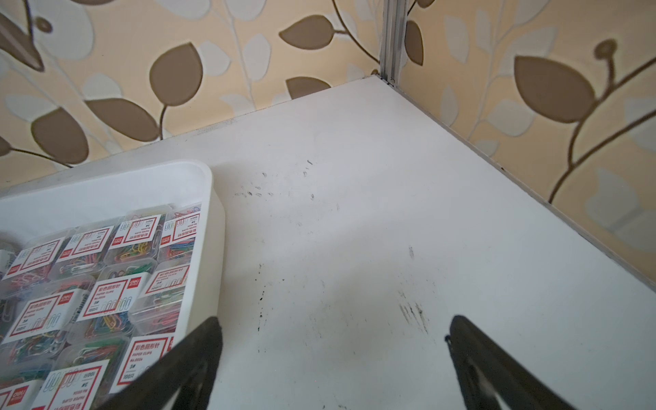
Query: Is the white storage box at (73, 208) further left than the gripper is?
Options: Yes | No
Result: Yes
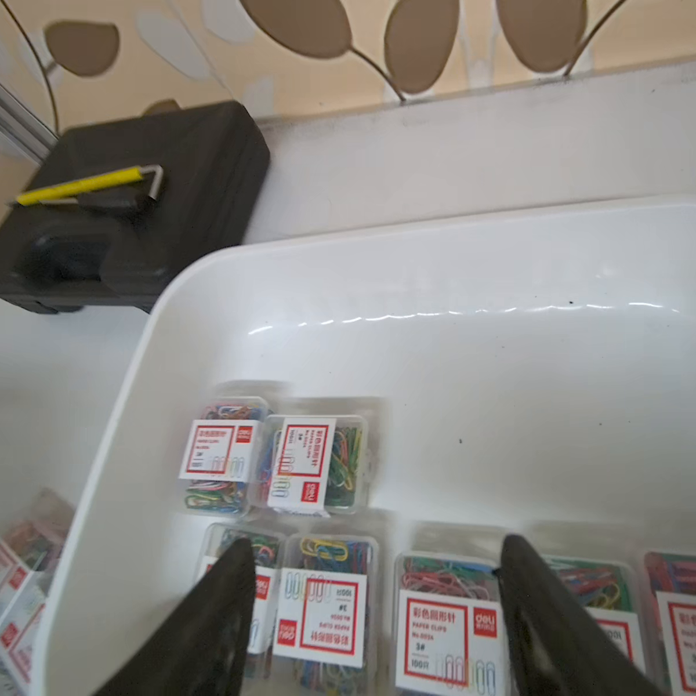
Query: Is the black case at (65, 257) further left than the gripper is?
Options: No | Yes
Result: Yes
